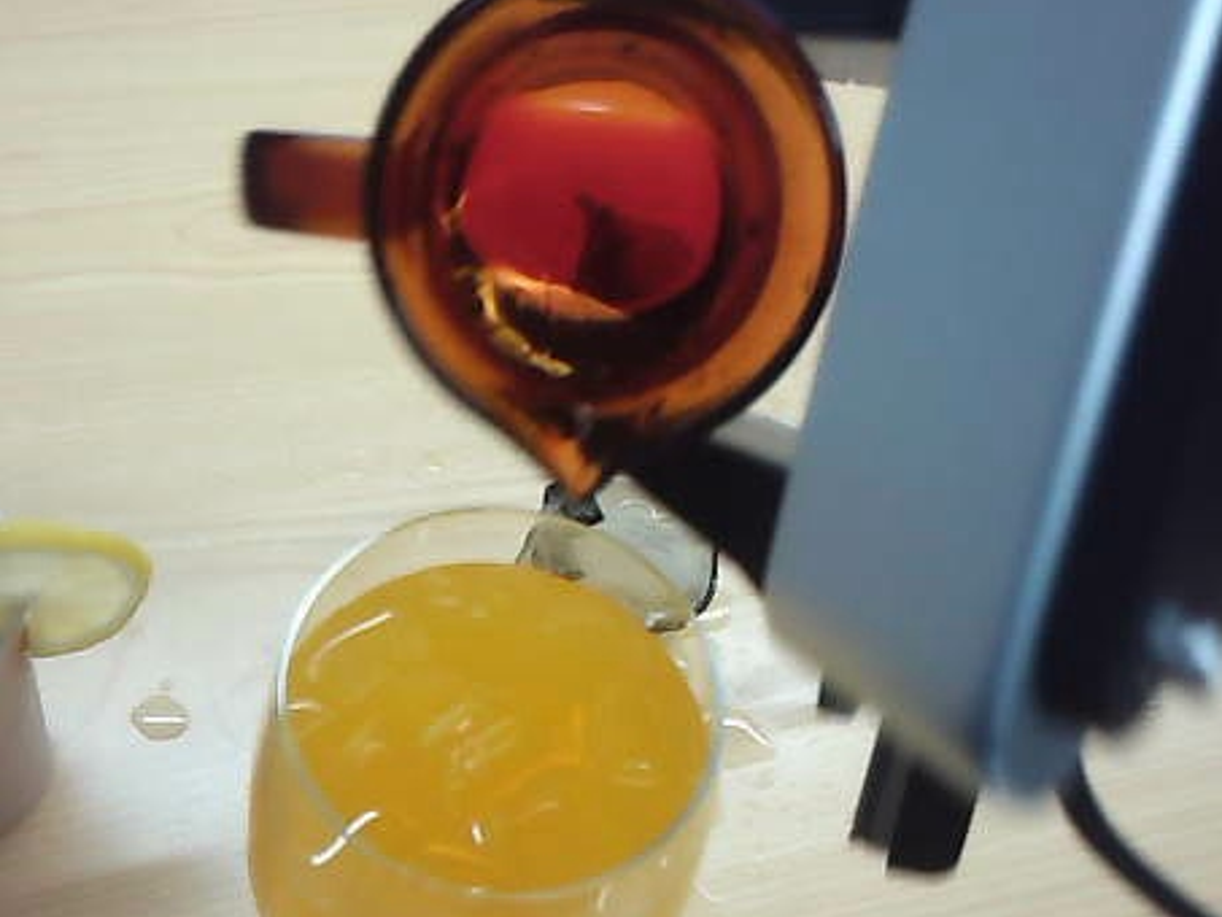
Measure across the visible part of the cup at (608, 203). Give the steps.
Physical size ≈ 5.9 cm
Endpoints: (424, 38), (790, 366)
Apparent size = sqrt((790 - 424)^2 + (366 - 38)^2) = 491 px
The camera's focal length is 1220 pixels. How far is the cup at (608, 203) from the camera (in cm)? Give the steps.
Depth = focal length * physical size / apparent size = 1220 * 5.9 / 491 = 14.7 cm
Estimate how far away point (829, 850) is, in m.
0.388
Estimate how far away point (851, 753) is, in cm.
41.0
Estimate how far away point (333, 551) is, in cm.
42.7
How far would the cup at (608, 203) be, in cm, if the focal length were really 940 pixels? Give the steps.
Depth = focal length * physical size / apparent size = 940 * 5.9 / 491 = 11.3 cm
